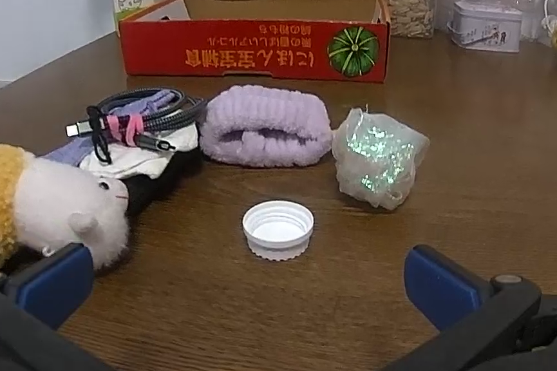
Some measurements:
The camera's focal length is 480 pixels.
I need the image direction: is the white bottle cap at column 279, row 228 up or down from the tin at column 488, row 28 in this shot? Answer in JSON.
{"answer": "down"}
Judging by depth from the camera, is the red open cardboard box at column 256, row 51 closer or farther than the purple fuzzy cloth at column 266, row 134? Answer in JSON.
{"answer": "farther"}
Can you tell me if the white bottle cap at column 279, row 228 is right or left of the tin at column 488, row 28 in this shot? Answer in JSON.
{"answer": "left"}
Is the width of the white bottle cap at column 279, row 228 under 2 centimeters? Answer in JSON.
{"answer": false}
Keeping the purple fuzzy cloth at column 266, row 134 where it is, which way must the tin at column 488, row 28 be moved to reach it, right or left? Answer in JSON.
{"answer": "left"}
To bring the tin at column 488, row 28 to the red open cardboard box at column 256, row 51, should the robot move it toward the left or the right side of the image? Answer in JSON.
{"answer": "left"}
